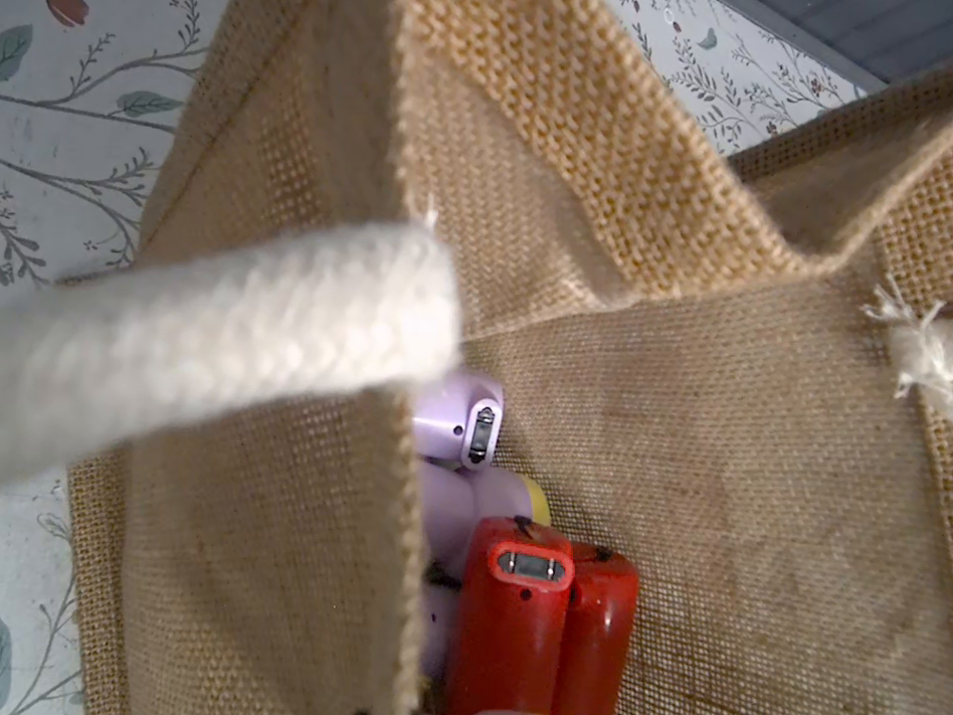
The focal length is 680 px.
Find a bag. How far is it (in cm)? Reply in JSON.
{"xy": [881, 696], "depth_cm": 19.4}
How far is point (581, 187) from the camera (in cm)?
10.1
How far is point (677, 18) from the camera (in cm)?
49.7
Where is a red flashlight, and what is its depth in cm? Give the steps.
Pixel: (519, 570)
Edge pixels: (457, 614), (562, 631)
Span in pixels = √((562 − 457)² + (631 − 614)²) = 106 px
True span ≈ 3.6 cm
Depth = focal length × true span / span in pixels = 680 × 3.6 / 106 = 23.1 cm
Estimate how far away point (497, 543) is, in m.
0.233
